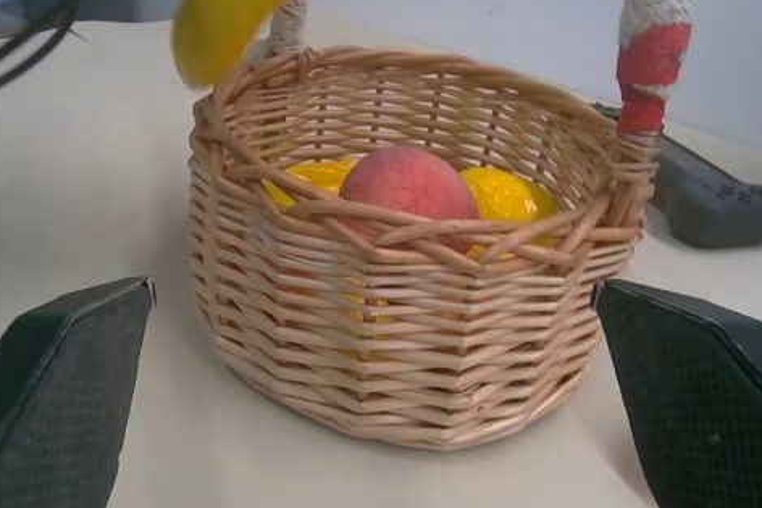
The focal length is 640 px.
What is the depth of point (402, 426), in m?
0.243
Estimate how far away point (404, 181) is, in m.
0.269
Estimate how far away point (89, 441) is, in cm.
7.5
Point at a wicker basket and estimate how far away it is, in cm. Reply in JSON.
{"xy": [396, 337], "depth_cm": 22.5}
